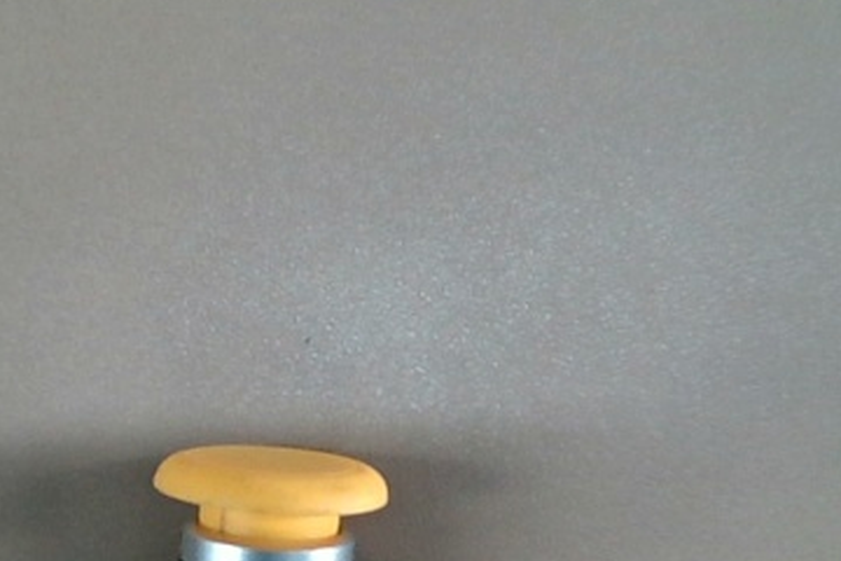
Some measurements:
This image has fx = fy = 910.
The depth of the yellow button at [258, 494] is 15.1 centimetres.
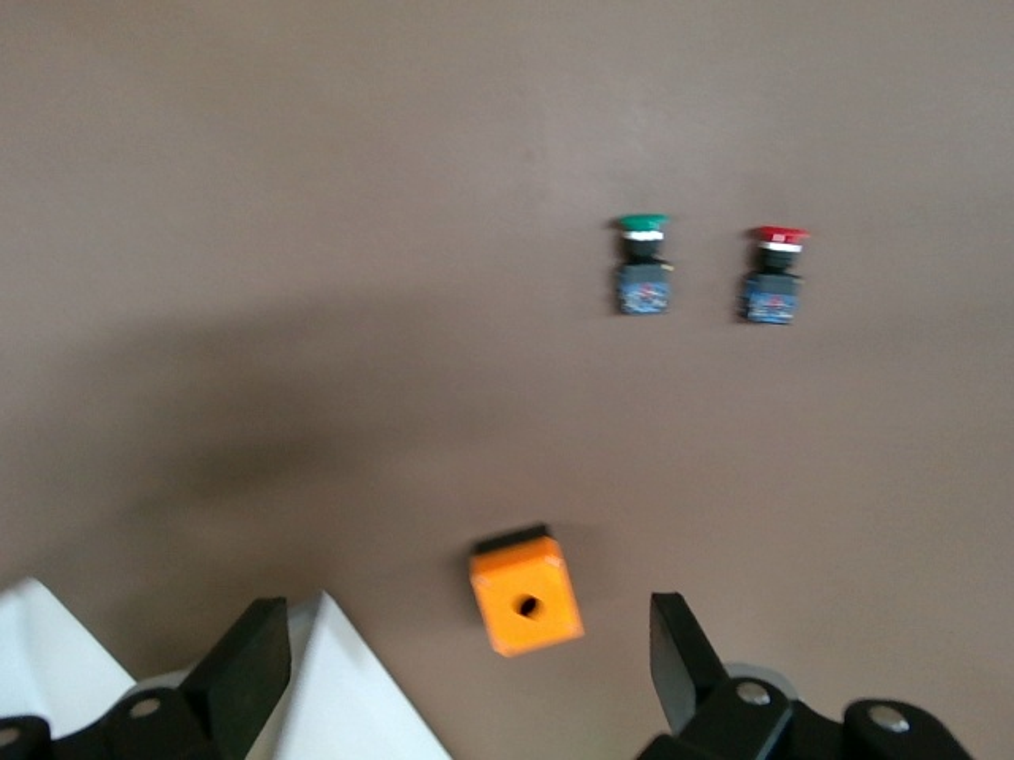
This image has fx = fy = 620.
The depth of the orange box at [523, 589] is 50.6 centimetres.
